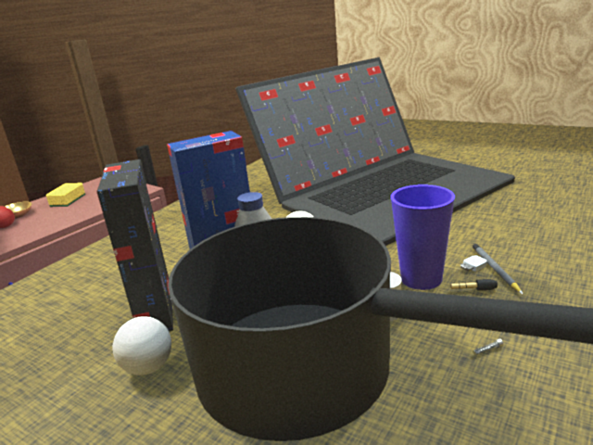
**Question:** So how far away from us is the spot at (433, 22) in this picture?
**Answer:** ~1.207m

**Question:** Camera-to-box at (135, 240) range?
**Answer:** ~0.508m

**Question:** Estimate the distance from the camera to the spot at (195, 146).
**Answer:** ~0.598m

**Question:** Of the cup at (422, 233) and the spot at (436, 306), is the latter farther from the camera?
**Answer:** no

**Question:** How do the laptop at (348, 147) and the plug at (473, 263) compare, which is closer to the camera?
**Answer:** the plug

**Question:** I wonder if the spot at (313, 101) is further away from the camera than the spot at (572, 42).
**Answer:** no

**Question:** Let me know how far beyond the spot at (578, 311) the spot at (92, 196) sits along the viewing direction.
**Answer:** ~1.240m

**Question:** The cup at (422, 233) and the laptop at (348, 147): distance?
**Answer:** ~0.427m

